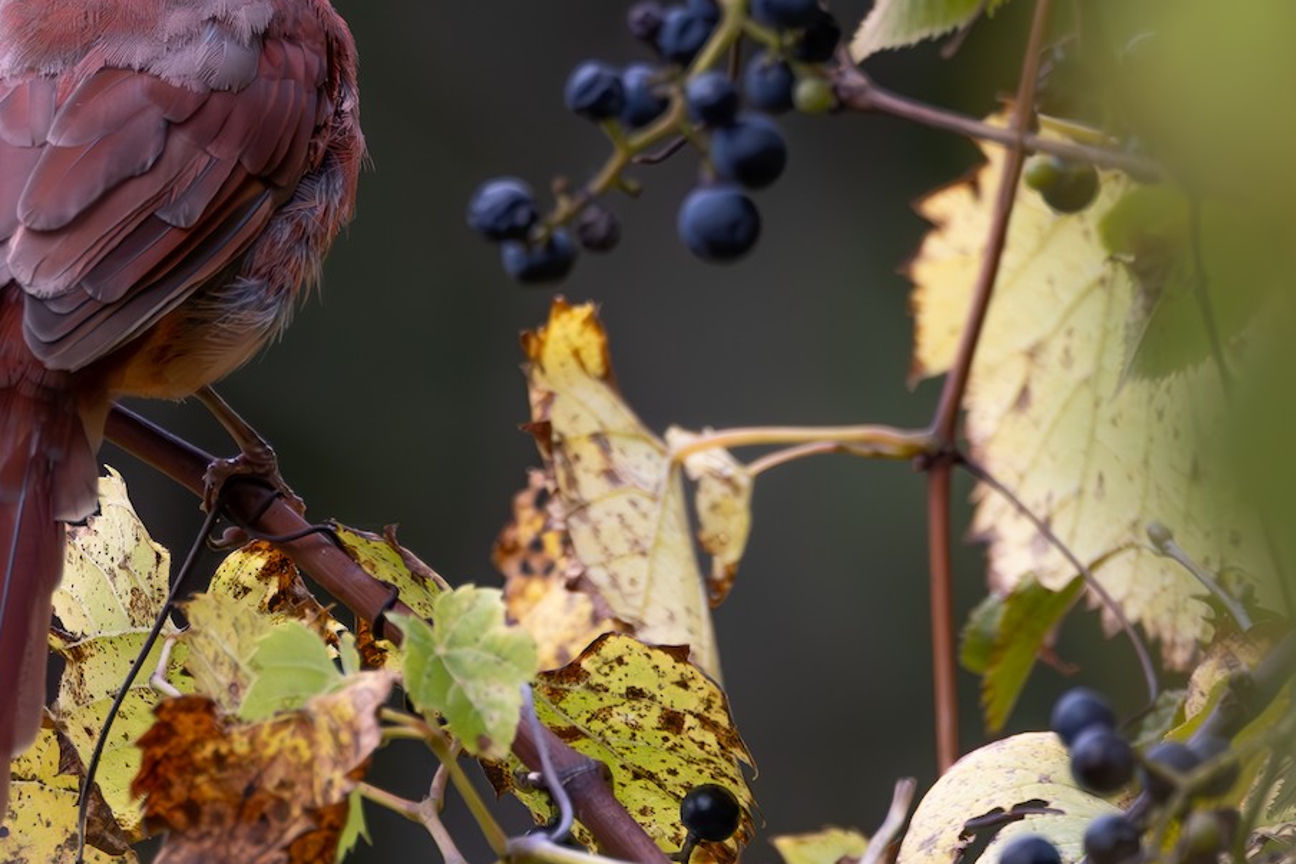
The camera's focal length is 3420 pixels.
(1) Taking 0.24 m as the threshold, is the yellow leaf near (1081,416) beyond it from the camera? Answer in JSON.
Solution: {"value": true}
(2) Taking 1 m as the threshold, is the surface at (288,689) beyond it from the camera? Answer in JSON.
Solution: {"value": false}
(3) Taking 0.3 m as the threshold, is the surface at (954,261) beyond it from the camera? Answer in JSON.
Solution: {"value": true}
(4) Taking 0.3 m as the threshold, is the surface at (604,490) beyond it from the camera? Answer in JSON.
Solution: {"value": true}
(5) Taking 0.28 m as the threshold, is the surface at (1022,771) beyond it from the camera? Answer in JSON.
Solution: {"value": true}
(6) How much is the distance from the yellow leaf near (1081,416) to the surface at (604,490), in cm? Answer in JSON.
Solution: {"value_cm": 8.0}
